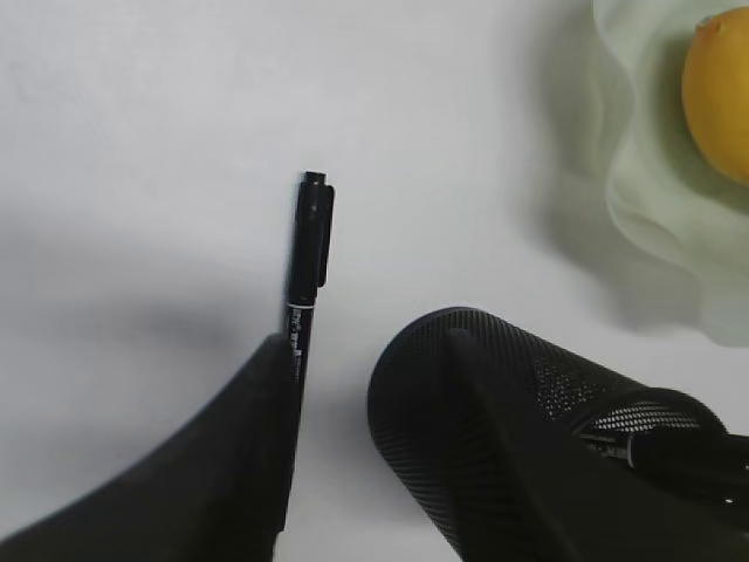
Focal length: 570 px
Q1. Left or right of the gripper: the pen at x=308, y=269?
A1. Left

Q2. How far should I advance the hand so its fingertips are level with the pen at x=308, y=269?
A2. 8.9 centimeters

